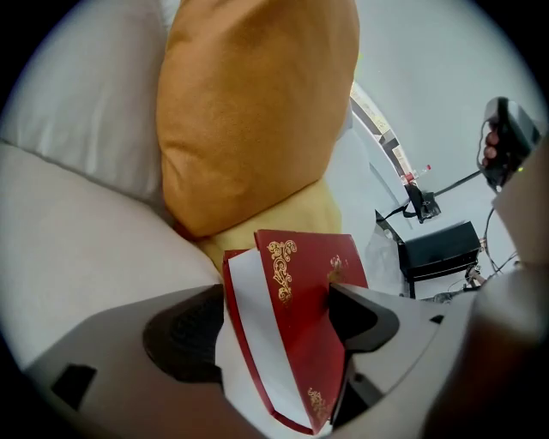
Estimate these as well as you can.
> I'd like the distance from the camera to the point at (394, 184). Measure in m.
0.658 metres
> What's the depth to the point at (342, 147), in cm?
38.9 centimetres
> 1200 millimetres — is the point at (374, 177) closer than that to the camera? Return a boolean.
true
